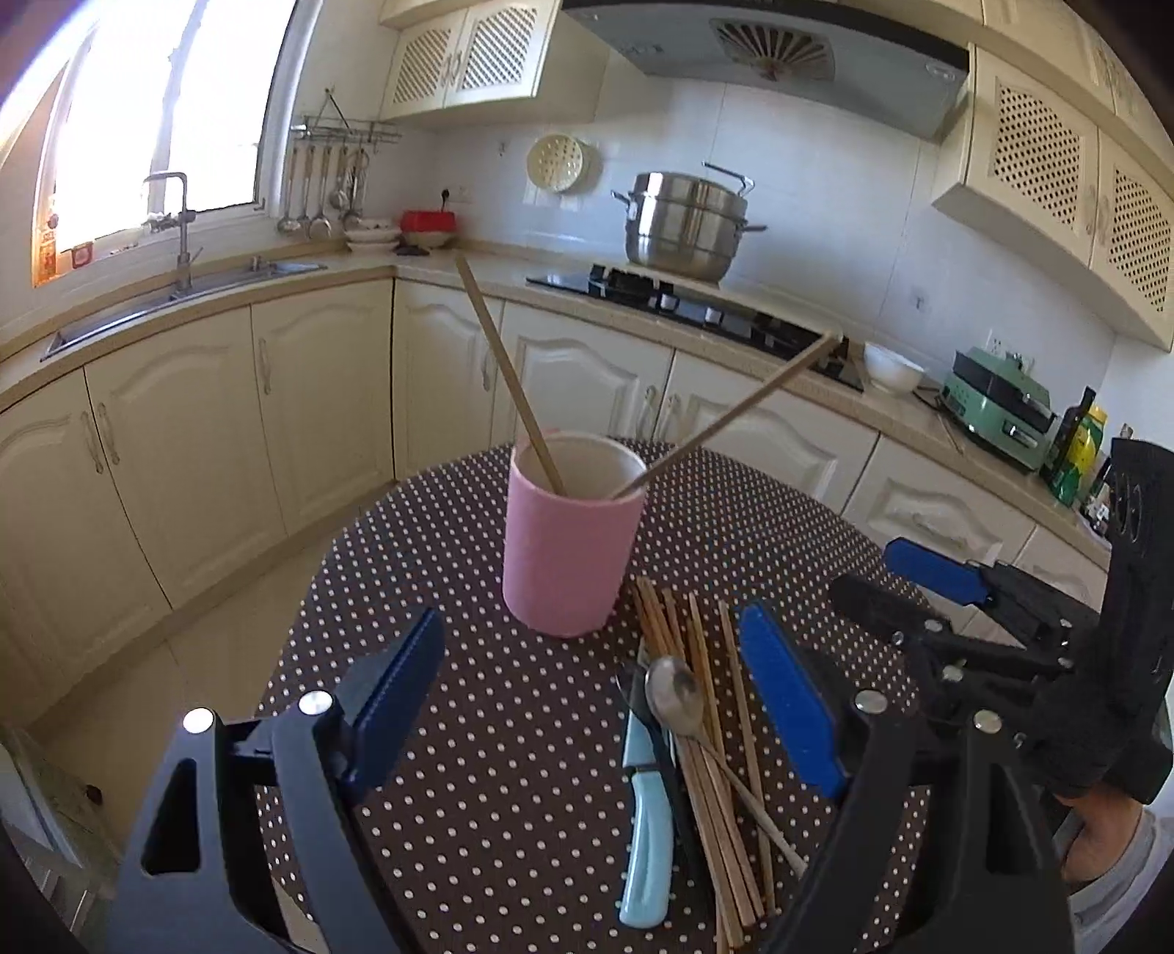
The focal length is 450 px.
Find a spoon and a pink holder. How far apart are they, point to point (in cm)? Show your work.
Spoon: pixel (676, 698), depth ~ 24.7 cm
Pink holder: pixel (569, 529), depth ~ 24.0 cm
Difference in the image plane ~ 12.1 cm
Depth difference = 24.7 - 24.0 = 0.7 cm
Distance = sqrt(difference in the image plane**2 + depth difference**2) = sqrt(12.1**2 + 0.7**2) = 12.1 cm
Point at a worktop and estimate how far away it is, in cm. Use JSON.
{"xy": [456, 734], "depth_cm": 20.7}
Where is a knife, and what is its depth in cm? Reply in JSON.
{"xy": [648, 823], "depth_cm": 18.2}
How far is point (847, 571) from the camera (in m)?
0.40
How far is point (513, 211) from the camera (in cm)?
140.6
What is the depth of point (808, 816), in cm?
18.7
